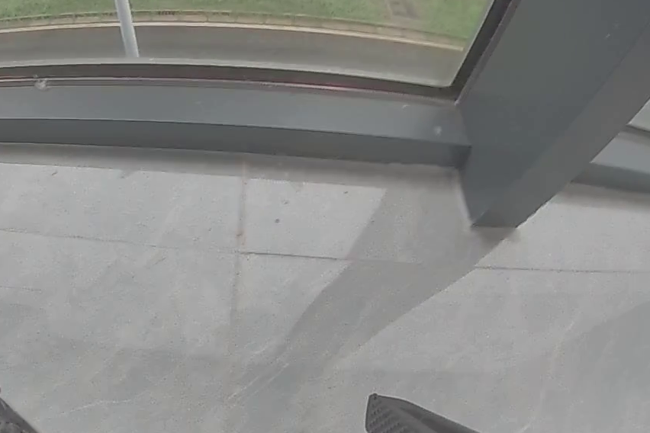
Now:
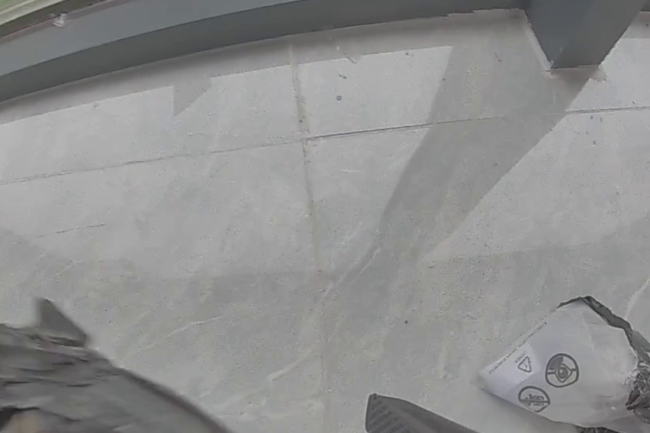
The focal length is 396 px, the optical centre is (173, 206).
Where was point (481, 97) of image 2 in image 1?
[403, 242]
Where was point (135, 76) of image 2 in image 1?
[98, 155]
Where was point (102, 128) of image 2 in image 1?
[56, 196]
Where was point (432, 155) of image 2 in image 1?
[348, 288]
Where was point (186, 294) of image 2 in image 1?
[103, 373]
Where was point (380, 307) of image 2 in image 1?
[278, 416]
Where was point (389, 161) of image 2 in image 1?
[309, 287]
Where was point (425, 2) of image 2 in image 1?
[371, 149]
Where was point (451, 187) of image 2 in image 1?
[360, 318]
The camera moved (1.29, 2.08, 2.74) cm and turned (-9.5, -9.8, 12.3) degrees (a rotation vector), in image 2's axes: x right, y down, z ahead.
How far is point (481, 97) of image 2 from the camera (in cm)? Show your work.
In image 1: (403, 242)
Lens distortion: too large to triangulate
Estimated depth ≈ 29.3 cm
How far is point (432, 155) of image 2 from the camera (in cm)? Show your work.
In image 1: (348, 288)
Lens distortion: too large to triangulate
Estimated depth ≈ 29.7 cm
